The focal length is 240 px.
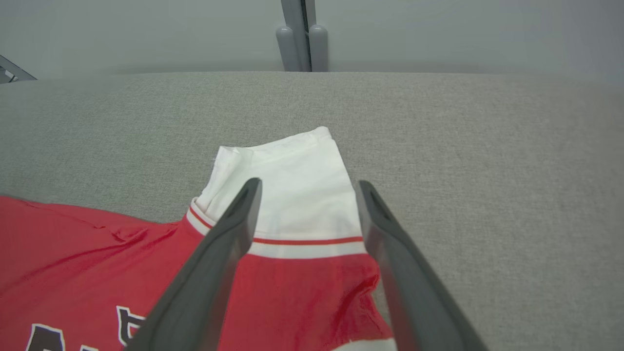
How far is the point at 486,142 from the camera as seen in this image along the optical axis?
0.21m

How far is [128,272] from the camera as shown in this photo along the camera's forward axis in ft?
0.62

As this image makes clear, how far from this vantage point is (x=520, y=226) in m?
0.18

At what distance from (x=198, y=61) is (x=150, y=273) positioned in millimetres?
570

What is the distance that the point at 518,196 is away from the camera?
0.19 meters

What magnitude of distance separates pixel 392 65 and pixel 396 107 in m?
0.35

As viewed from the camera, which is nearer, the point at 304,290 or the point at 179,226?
the point at 304,290

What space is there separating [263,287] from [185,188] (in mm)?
114

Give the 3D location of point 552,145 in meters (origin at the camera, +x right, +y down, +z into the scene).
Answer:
(0.219, -0.024, 0.207)

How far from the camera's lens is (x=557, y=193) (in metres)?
0.19

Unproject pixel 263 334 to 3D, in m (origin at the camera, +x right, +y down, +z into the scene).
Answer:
(-0.032, 0.112, 0.162)

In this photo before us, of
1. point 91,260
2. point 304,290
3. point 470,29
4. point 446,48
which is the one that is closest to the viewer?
point 304,290

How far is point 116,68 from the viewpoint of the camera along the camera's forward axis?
25.89 inches

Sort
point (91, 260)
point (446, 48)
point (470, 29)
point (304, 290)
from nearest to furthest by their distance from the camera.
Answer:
point (304, 290) < point (91, 260) < point (470, 29) < point (446, 48)

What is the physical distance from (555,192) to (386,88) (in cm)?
17.6

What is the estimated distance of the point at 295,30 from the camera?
0.49 metres

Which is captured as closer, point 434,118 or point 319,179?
point 319,179

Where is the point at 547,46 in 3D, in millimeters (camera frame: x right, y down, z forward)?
(449, -237, 426)

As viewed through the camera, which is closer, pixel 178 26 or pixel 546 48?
pixel 546 48

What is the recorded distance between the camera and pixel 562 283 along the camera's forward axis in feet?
0.53

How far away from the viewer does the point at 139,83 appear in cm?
30.4

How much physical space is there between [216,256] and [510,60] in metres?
0.64

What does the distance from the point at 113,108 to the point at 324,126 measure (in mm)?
262
